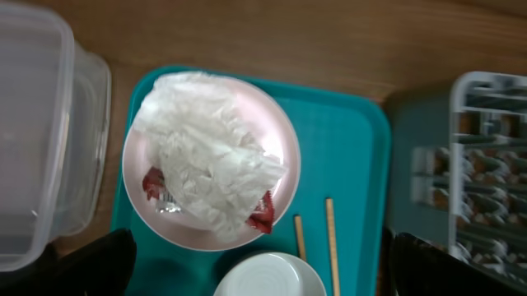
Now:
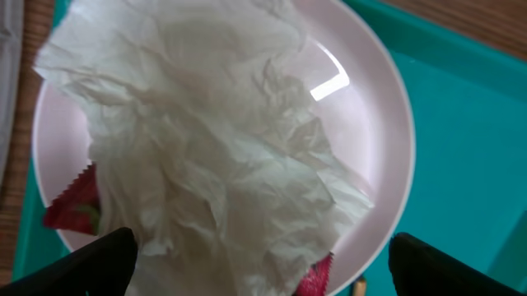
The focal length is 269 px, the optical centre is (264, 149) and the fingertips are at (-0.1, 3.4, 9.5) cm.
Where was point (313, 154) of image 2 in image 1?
[248, 145]
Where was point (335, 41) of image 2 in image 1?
[249, 98]
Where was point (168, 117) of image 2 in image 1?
[184, 137]
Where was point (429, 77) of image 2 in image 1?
[299, 106]
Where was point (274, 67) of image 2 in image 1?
[225, 113]
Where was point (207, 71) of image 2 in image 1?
[196, 119]
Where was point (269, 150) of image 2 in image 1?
[229, 146]
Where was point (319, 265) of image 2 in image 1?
[264, 196]
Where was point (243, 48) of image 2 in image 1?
[209, 107]
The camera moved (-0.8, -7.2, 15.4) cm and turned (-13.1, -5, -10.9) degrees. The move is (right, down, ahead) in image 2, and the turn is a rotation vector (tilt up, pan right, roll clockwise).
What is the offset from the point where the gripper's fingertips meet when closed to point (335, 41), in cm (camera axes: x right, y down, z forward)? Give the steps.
Same point in image 1: (249, 98)
Lens distortion: small
Corrected for the turn = (249, 98) rotated by (13.1, 5, 10.9) degrees = (289, 31)
Parallax in x = 289 - 335 = -46 px
Pixels from centre = 289 - 264 = 25 px
Depth = (focal length * move right - pixels from centre * move ahead) / parallax = (269 * (-0.8) - 25 * 15.4) / (-46) = (-215.2 - 385) / (-46) = -600.2 / (-46) = 13.0 cm
Right of the camera = (x - centre x) * depth / focal length = (335 - 264) * 13.0 / 269 = 3.4 cm
Down from the camera = (y - centre y) * depth / focal length = (41 - 149) * 13.0 / 269 = -5.2 cm
Offset = (right, down, depth) - fingertips = (3.4, -5.2, 13.0) - (-0.1, 3.4, 9.5) = (3.5, -8.6, 3.5) cm
Between the fingers? no
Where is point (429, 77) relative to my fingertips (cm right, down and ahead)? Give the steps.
Same point in image 1: (299, 106)
Lens distortion: small
Corrected for the turn = (299, 106) rotated by (13.1, 5, 10.9) degrees = (341, 49)
Parallax in x = 341 - 429 = -88 px
Pixels from centre = 341 - 264 = 77 px
Depth = (focal length * move right - pixels from centre * move ahead) / parallax = (269 * (-0.8) - 77 * 15.4) / (-88) = (-215.2 - 1185.8) / (-88) = -1401 / (-88) = 15.9 cm
Right of the camera ≈ 9.9 cm
Down from the camera ≈ -4.3 cm
Offset = (right, down, depth) - fingertips = (9.9, -4.3, 15.9) - (-0.1, 3.4, 9.5) = (10.0, -7.7, 6.4) cm
Between the fingers? no
